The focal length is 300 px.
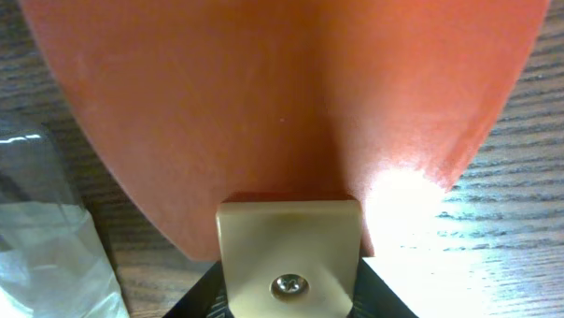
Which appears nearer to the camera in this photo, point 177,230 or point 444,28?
point 444,28

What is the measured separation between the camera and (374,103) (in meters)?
0.075

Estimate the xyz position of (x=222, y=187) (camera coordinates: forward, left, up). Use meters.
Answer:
(0.086, 0.017, -0.008)

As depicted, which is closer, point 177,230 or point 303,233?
point 303,233

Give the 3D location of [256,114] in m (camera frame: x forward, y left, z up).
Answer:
(0.077, 0.006, 0.011)

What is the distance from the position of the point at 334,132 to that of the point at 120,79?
0.055m

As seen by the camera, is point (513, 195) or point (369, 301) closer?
point (369, 301)

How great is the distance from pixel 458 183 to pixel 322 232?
0.142 ft

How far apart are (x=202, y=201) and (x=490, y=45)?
0.083 metres

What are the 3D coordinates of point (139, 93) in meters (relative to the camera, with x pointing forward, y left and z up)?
(0.076, 0.036, 0.017)

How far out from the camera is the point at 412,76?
7.3cm

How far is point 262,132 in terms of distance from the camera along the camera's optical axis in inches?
3.12

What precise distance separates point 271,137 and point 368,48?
3.2 centimetres

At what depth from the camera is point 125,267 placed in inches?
3.89

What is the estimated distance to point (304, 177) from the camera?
84mm

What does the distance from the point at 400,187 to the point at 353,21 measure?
0.149 feet

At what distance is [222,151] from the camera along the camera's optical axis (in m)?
0.082

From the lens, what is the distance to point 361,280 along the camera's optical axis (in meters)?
0.074

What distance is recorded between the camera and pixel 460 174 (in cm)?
8.2

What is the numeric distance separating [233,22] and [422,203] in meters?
0.070

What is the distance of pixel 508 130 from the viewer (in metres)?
0.078
